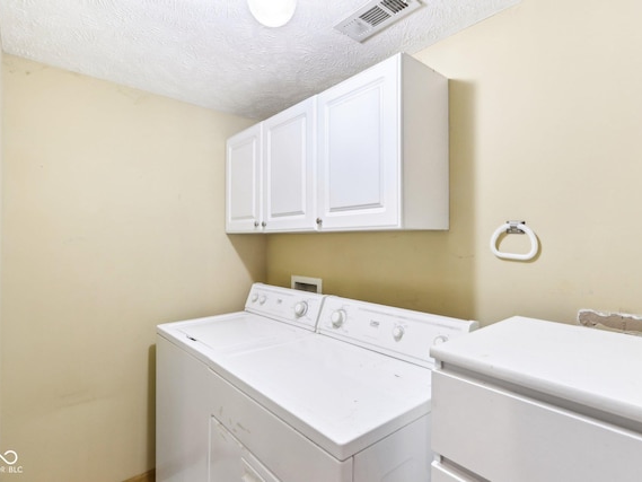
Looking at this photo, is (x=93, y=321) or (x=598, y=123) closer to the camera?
(x=598, y=123)

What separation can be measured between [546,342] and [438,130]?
0.92 m

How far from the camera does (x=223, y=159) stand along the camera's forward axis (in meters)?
2.32

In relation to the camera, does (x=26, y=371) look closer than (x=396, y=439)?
No

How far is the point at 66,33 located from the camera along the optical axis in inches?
57.7

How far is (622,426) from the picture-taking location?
20.7 inches

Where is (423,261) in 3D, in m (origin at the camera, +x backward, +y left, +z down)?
(-1.54, -0.48, 0.10)

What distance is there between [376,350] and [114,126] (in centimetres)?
184

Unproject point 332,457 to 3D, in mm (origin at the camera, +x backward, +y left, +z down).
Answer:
(-796, -28, 521)

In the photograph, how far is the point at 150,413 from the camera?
6.58 feet

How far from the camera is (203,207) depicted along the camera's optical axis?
2.22 meters

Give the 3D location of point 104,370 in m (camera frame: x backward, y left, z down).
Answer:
(-1.86, 1.19, 0.71)

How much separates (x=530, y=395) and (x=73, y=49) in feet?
7.14

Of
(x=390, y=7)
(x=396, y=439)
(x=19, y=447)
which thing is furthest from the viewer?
(x=19, y=447)

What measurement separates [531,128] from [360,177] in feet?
2.18

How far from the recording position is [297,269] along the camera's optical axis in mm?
2270

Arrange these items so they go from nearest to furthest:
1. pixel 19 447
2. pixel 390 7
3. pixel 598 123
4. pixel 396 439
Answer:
pixel 396 439 < pixel 598 123 < pixel 390 7 < pixel 19 447

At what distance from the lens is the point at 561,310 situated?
44.8 inches

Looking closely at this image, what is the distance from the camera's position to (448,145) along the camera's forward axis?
1.44 meters

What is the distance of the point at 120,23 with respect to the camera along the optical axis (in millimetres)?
1389

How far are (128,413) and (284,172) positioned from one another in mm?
1646

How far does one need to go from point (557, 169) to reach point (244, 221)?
1.64m
